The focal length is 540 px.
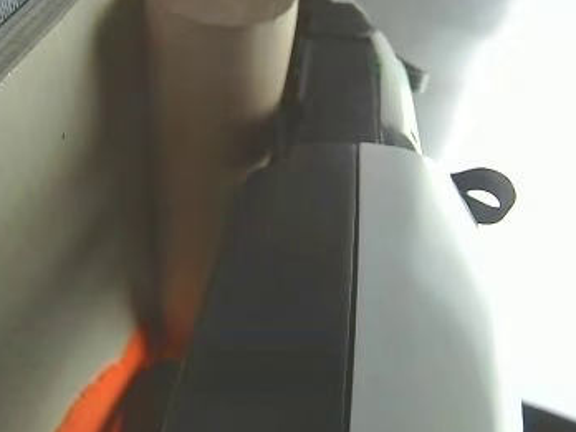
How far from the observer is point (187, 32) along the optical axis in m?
0.08

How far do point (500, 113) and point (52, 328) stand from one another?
24.4cm

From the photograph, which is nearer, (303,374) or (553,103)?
(303,374)

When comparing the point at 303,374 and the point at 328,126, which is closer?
the point at 303,374

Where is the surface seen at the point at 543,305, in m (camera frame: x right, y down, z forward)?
(0.189, 0.066, 0.407)

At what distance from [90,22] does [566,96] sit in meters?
0.25

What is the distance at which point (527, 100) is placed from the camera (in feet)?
0.88

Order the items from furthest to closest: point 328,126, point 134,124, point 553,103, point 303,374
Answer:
point 553,103 > point 134,124 > point 328,126 > point 303,374

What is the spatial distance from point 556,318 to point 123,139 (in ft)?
1.31

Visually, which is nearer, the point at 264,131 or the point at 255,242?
the point at 255,242

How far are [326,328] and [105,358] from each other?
99 mm

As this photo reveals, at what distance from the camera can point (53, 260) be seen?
0.310 ft

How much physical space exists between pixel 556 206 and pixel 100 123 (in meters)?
0.30

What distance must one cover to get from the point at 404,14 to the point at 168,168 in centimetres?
17.0

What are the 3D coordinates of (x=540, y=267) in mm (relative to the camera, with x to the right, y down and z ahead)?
(171, 35, 373)

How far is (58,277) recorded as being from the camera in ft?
0.32

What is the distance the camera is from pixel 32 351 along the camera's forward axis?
3.81 inches

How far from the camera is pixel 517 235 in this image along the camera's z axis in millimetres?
352

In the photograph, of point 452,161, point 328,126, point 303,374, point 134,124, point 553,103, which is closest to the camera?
point 303,374

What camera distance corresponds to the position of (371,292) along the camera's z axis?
0.06 m

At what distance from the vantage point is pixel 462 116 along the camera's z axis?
0.28 metres

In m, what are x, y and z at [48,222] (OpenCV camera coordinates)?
(-0.040, 0.001, 0.088)

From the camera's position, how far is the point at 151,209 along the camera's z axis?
138 millimetres
